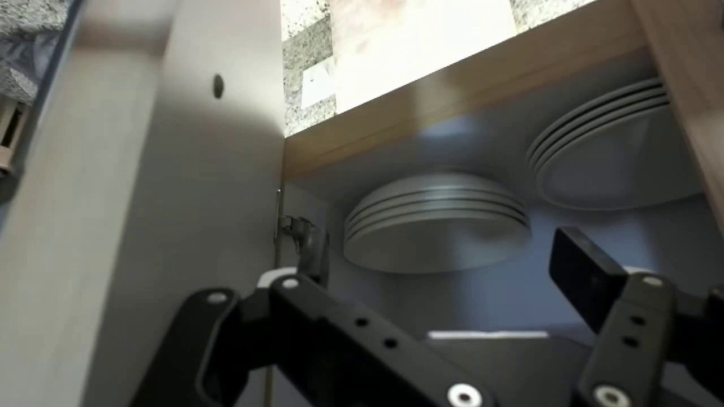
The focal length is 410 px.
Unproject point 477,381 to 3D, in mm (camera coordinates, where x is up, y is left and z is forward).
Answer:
(-31, -20, 73)

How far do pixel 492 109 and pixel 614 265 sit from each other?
271 millimetres

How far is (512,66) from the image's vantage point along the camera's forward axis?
0.367m

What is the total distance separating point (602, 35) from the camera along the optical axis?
1.085 feet

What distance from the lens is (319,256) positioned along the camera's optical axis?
0.436ft

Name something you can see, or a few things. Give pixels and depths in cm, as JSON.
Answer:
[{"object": "bowls", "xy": [435, 225], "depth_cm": 46.2}, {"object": "hinge", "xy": [308, 242], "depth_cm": 14.4}]

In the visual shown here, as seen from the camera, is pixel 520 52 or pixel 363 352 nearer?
pixel 363 352

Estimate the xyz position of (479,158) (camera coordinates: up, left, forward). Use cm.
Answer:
(5.0, -12.4, 44.8)

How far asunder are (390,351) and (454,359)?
15 millimetres

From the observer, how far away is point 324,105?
3.236ft

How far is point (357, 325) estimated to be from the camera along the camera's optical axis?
91 mm

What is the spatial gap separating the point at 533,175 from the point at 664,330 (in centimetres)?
37.7

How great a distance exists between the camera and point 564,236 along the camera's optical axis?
15.3 cm

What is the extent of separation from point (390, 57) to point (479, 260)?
486 mm

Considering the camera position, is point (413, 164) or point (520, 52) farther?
point (413, 164)

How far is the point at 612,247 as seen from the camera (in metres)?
0.540

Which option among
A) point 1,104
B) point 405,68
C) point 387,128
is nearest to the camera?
point 387,128

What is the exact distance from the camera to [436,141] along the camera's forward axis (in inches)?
16.53
